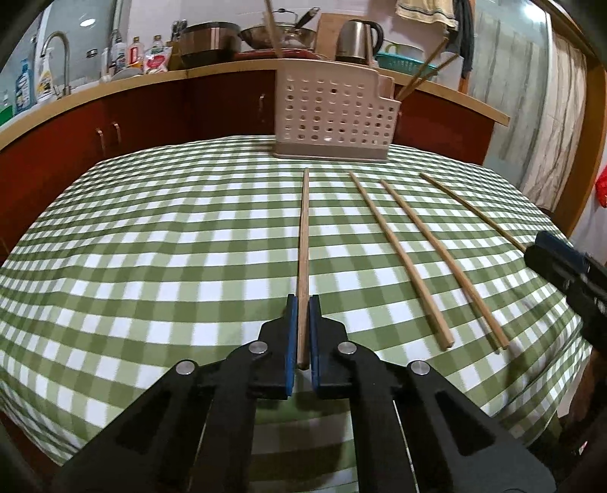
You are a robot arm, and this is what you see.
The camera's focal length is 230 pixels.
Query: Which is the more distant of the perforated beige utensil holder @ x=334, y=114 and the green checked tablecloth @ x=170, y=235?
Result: the perforated beige utensil holder
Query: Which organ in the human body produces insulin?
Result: The pancreas.
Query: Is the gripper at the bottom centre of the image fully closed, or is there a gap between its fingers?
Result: Slightly open, with a narrow gap.
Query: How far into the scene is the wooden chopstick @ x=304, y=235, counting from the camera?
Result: 17.7 cm
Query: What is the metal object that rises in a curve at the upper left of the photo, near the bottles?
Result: It is a kitchen faucet.
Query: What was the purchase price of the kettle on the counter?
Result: The photo cannot show that.
